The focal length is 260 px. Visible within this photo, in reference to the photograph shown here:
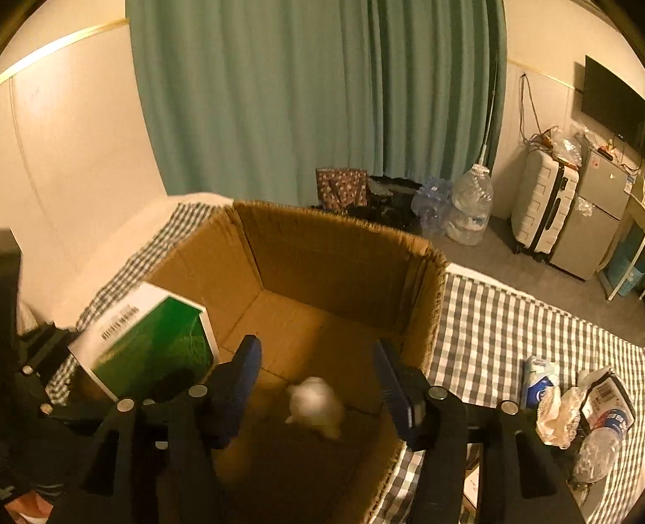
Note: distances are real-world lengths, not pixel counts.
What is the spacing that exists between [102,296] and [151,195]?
0.304 metres

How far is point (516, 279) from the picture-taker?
109.2 centimetres

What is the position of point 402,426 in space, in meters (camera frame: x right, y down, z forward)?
(0.026, 0.053, 0.069)

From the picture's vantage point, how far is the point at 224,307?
0.284 meters

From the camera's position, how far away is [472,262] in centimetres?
119.8

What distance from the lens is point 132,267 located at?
410mm

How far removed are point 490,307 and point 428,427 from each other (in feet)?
0.966

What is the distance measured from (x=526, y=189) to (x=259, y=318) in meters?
1.578

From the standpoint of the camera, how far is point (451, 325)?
0.281m

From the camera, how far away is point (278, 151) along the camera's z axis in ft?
3.258

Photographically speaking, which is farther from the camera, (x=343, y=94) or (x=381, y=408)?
(x=343, y=94)

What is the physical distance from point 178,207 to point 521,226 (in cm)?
158.2

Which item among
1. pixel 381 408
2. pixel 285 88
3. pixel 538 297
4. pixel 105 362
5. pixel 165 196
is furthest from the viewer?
pixel 538 297

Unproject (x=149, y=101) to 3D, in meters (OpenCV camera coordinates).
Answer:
(-0.485, -0.464, 0.504)

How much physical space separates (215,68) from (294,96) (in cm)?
43.9

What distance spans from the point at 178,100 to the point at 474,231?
1.445m

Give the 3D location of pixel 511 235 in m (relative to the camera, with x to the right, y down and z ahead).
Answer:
(1.227, -0.191, 1.352)

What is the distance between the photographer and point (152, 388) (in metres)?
0.124

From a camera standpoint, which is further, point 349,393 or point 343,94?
point 343,94

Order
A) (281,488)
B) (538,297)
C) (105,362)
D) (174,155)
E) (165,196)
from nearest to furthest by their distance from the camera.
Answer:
(105,362) < (281,488) < (165,196) < (174,155) < (538,297)

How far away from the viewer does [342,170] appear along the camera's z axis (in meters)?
1.505

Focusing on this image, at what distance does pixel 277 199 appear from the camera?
3.598 ft

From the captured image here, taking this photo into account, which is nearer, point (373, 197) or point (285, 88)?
point (285, 88)
